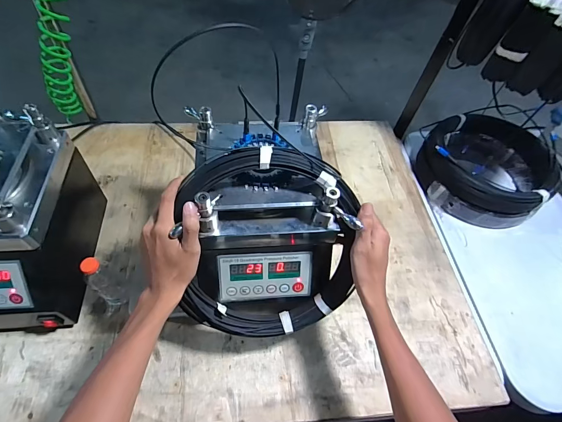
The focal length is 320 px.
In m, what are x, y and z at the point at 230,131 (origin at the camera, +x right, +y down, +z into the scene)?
(-0.084, -0.132, 0.516)

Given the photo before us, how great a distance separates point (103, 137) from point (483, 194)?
3.245ft

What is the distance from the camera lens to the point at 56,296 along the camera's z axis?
52.4 centimetres

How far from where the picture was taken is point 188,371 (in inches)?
21.93

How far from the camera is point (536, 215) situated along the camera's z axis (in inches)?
33.18

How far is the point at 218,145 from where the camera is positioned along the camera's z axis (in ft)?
1.647

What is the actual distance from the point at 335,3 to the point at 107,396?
147.3 cm

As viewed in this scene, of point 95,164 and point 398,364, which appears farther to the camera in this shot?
point 95,164

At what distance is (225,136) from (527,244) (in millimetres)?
807

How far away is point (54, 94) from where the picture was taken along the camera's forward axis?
0.769 meters

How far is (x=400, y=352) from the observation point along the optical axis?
41.7 centimetres

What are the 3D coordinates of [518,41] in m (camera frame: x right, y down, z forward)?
(0.417, -0.299, 0.580)

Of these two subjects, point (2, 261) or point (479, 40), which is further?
point (479, 40)

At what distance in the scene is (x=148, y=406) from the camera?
52.1cm

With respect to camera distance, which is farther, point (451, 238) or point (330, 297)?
point (451, 238)

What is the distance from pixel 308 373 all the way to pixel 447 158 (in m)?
0.585

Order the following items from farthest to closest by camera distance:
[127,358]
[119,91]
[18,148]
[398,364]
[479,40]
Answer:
[119,91] → [479,40] → [18,148] → [398,364] → [127,358]

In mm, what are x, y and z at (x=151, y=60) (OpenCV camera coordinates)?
(-965, -1110, 2282)

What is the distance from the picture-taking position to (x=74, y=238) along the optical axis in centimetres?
62.5

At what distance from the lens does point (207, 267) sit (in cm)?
49.3

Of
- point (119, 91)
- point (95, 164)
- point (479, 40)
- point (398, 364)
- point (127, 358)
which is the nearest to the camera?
point (127, 358)

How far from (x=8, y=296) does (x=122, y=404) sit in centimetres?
29.8

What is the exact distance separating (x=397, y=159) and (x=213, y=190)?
24.88 inches
